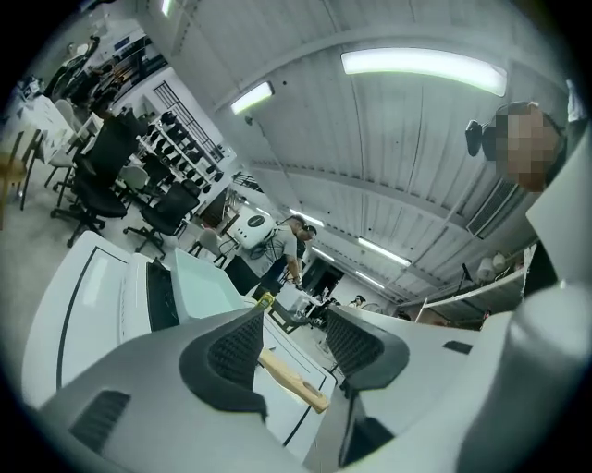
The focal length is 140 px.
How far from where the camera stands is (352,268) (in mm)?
4448

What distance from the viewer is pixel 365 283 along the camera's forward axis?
14.104 feet

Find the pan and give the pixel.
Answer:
(199, 289)

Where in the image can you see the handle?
[293, 380]

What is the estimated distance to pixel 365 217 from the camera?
9.414ft

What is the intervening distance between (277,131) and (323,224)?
2431 millimetres

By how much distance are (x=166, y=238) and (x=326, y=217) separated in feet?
12.944

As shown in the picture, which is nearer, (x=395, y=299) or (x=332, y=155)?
(x=332, y=155)

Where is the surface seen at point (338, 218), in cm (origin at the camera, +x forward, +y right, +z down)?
(370.9, 117.9, -50.9)

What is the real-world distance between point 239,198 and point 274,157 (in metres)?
3.209

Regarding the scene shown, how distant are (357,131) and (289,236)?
5.333 ft

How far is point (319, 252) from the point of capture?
16.650ft

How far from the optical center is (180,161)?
2266 mm

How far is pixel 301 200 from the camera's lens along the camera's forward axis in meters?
4.226

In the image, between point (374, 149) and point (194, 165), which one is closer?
point (374, 149)

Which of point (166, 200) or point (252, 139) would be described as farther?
point (252, 139)

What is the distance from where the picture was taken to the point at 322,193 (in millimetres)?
3237

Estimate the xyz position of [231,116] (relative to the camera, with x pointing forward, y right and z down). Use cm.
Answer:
(256.9, -151.1, -288.9)

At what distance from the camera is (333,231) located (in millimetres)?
4282
